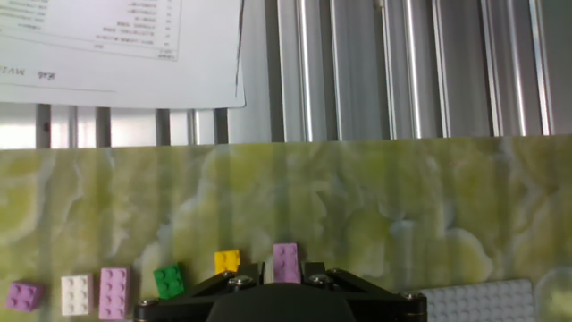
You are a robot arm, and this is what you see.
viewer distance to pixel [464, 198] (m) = 0.291
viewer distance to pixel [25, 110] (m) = 0.277
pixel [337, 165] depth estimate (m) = 0.287
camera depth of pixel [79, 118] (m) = 0.279
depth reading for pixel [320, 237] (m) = 0.282
